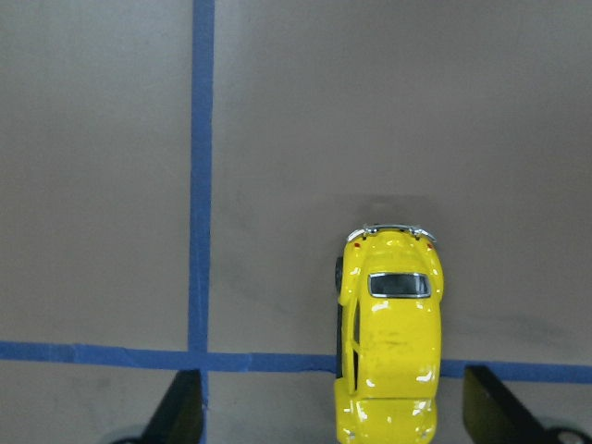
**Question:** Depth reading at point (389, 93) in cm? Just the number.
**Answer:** 20.5

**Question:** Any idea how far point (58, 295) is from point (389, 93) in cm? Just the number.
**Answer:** 19.1

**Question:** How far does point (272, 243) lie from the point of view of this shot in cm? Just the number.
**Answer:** 21.3

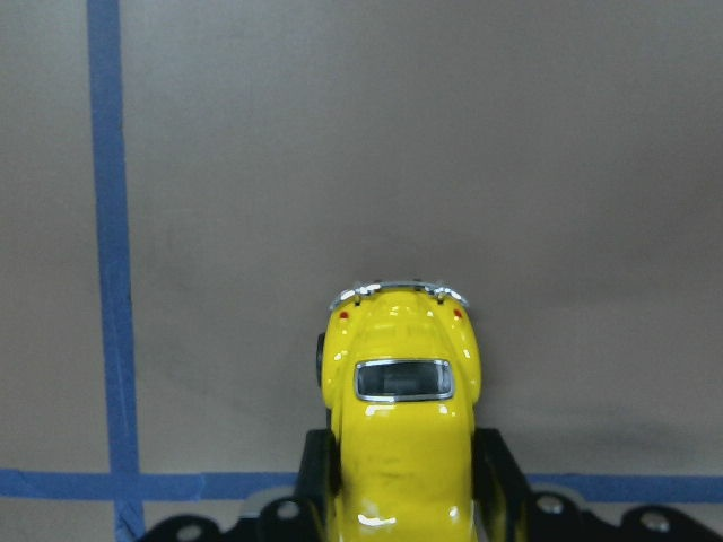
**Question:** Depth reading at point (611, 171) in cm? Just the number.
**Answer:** 16.6

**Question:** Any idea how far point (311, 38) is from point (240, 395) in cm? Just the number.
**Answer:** 11.7

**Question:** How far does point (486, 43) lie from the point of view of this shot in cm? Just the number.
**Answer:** 16.1

